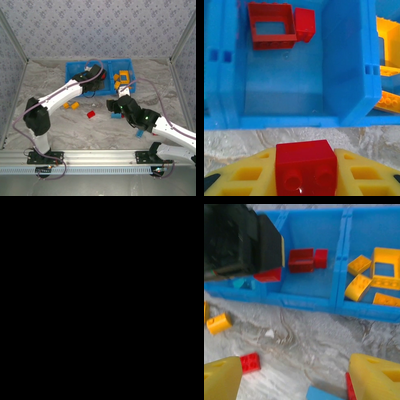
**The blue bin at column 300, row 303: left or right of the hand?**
right

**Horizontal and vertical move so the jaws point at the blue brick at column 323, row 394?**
1.8 inches to the right, 6.2 inches down

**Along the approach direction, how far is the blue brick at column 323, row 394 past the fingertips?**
3.5 inches

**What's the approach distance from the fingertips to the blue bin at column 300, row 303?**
8.6 inches

